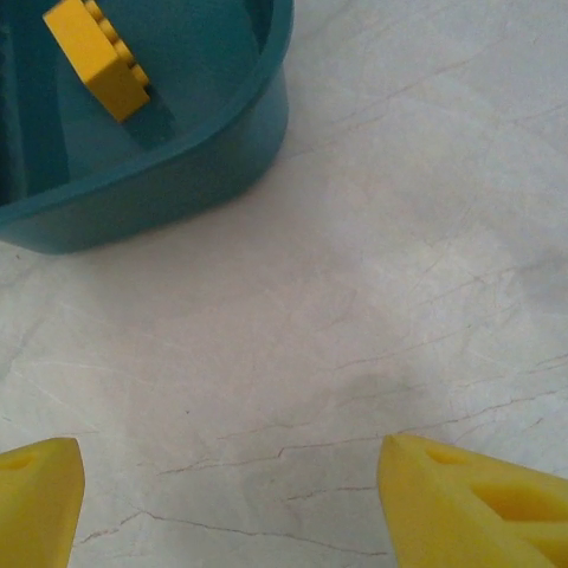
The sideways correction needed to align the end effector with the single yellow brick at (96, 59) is 5.5 centimetres to the left.
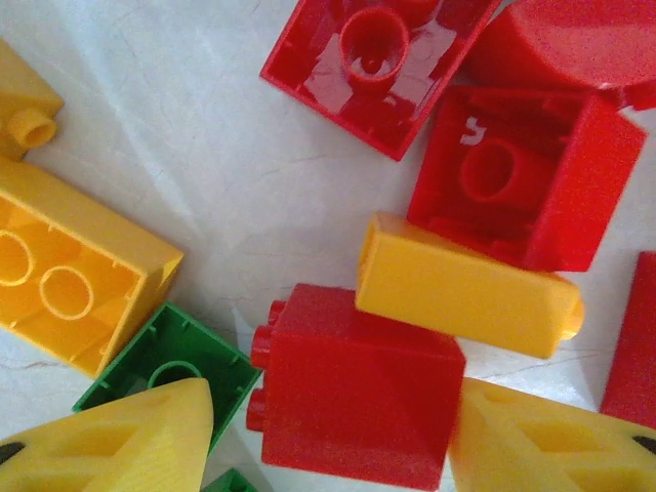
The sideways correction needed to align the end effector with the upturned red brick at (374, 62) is 1.1 centimetres to the right.
